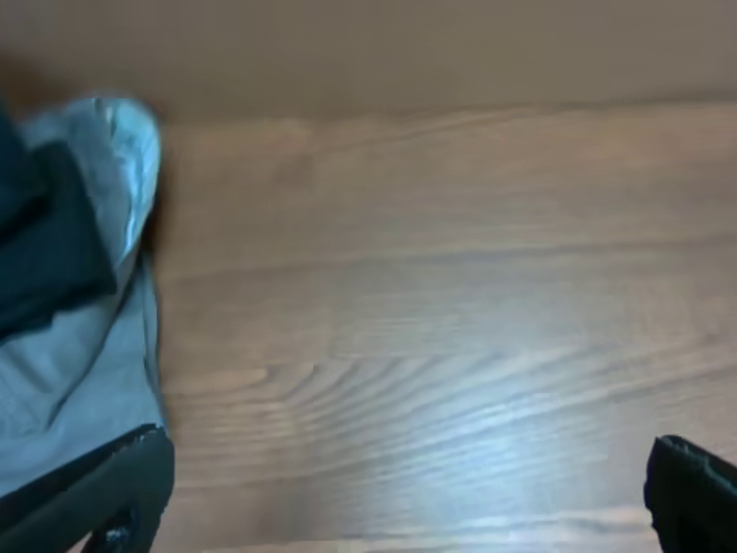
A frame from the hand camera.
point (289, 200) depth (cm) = 46
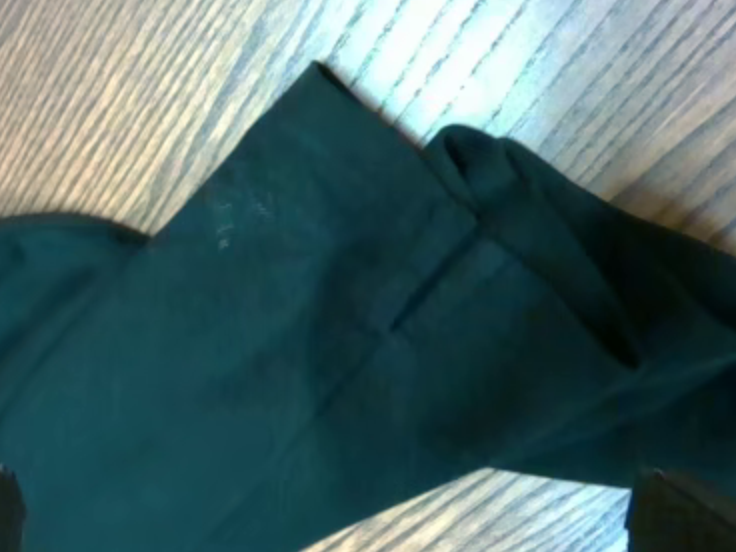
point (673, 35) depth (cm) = 19
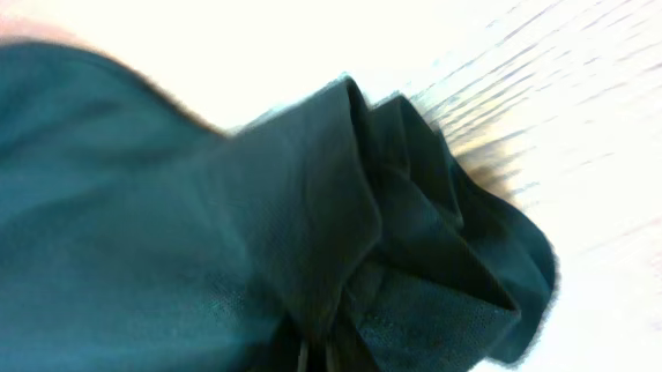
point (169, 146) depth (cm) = 20
